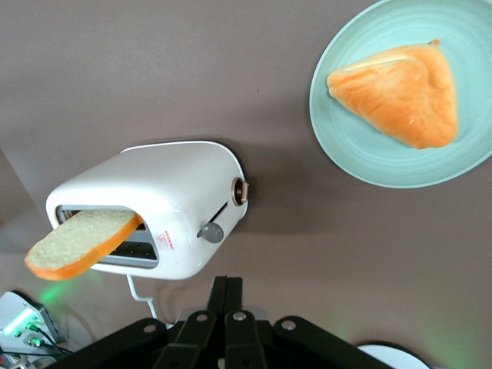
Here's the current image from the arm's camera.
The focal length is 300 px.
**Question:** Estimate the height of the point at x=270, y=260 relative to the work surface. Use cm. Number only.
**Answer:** 0.0

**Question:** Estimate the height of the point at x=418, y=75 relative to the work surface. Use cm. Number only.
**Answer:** 3.5

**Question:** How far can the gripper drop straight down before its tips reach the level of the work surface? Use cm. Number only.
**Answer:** 26.8

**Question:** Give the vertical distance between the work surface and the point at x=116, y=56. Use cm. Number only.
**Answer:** 0.0

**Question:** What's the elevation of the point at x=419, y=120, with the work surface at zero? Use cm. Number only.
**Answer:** 3.7

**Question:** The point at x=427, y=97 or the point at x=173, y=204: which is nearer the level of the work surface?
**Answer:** point at x=427, y=97

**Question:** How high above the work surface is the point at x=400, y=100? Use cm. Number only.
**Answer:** 4.3

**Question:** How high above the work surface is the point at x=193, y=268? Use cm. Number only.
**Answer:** 15.5

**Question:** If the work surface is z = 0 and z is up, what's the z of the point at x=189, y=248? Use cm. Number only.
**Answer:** 15.9

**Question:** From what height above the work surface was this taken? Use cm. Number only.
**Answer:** 37.0

